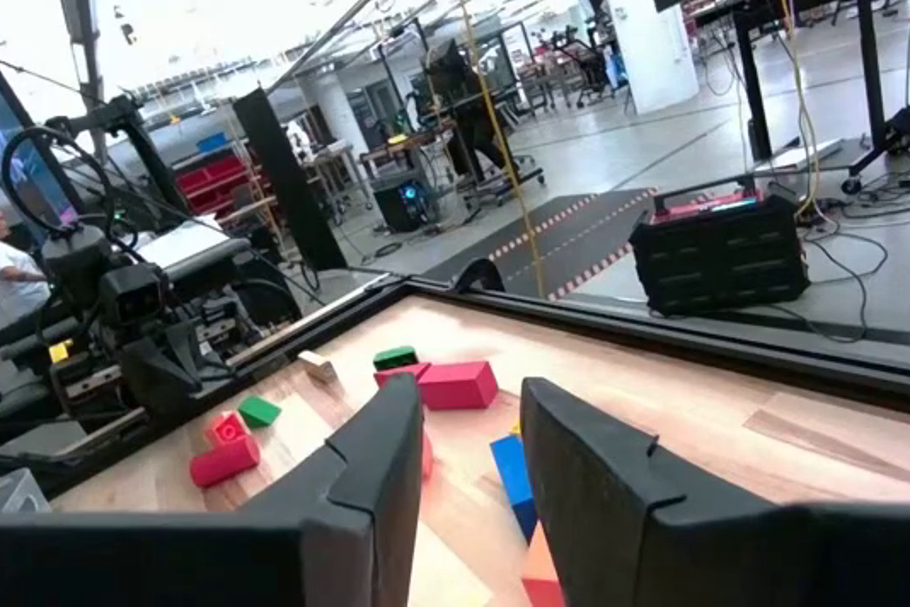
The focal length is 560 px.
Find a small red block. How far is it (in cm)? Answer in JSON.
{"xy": [457, 386], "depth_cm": 47.2}
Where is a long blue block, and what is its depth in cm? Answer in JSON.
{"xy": [506, 447], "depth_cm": 35.5}
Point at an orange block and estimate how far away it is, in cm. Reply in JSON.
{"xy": [541, 575], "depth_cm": 26.1}
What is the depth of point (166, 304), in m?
0.568
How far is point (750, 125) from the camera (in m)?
3.280
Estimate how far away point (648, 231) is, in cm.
212.8
